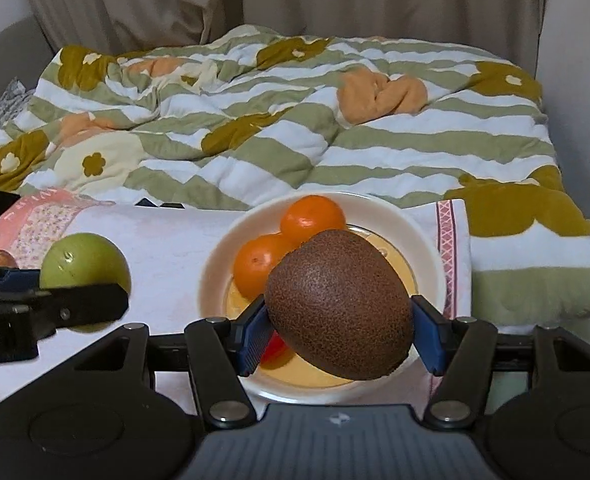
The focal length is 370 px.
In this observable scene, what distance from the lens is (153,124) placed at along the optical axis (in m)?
0.923

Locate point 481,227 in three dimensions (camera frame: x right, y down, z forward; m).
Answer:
(0.244, -0.014, 0.454)

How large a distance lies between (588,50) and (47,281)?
1.058 m

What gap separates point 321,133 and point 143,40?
3.437 feet

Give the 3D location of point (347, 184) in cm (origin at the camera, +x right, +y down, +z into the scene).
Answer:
(9.3, -9.8, 66.0)

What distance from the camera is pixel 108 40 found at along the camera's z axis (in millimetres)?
1345

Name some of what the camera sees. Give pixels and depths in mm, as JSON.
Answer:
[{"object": "kiwi", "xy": [339, 304], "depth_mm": 118}, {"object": "white bowl", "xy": [427, 256], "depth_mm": 290}, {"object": "rumpled quilt", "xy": [283, 120], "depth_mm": 756}]

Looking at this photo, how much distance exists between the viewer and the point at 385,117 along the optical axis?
2.612 feet

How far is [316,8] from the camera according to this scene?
3.959ft

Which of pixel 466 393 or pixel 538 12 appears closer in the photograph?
pixel 466 393

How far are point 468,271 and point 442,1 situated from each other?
1.193 m

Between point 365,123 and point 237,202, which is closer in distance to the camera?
point 237,202

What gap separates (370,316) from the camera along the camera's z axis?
0.117m

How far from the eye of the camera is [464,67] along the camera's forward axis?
0.853 metres

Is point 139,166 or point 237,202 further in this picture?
point 139,166

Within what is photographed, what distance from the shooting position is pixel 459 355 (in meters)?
0.077

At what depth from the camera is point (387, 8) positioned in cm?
111.5

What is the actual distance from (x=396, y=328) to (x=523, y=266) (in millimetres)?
376
